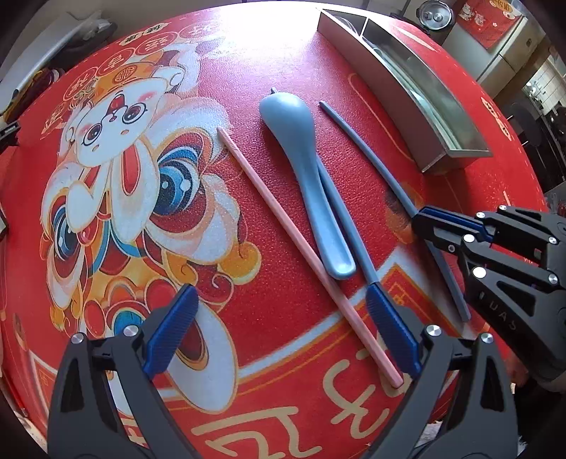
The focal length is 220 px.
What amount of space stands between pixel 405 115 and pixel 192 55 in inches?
9.57

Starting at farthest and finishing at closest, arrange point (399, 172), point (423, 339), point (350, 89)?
point (350, 89)
point (399, 172)
point (423, 339)

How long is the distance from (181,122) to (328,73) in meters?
0.159

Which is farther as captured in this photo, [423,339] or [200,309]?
[200,309]

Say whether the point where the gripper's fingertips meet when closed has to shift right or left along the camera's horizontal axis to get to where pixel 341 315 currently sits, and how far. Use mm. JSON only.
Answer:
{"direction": "right", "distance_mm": 36}

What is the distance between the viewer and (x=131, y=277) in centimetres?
11.5

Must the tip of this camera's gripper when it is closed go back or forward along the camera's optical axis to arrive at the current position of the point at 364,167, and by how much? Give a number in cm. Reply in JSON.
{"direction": "forward", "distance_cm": 2.3}

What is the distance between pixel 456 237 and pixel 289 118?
134 millimetres

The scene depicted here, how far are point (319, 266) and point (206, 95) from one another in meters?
0.173

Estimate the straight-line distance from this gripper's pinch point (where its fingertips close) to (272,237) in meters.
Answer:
0.029

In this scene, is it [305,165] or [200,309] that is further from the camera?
[305,165]

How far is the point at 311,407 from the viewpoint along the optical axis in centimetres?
10.2

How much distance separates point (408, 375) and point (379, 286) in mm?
88

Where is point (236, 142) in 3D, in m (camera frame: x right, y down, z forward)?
(-0.034, -0.063, 0.149)

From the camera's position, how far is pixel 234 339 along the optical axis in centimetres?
11.2

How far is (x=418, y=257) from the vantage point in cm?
13.7

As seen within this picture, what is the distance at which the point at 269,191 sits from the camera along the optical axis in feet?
0.440

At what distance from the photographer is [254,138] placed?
15.1 cm

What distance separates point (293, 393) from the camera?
0.105 m

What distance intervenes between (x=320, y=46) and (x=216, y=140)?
204mm

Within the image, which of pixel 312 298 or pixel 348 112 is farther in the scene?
pixel 348 112

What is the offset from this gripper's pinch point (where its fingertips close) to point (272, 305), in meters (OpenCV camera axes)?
(-0.006, 0.010, -0.010)

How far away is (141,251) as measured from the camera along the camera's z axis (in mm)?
120

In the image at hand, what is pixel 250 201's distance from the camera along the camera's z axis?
137 mm

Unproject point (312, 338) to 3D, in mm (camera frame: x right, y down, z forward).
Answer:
(17, 66, 116)

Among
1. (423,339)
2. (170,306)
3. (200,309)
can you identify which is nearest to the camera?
(423,339)

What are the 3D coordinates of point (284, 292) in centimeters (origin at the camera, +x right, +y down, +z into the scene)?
(0.1, 3.8, 12.3)
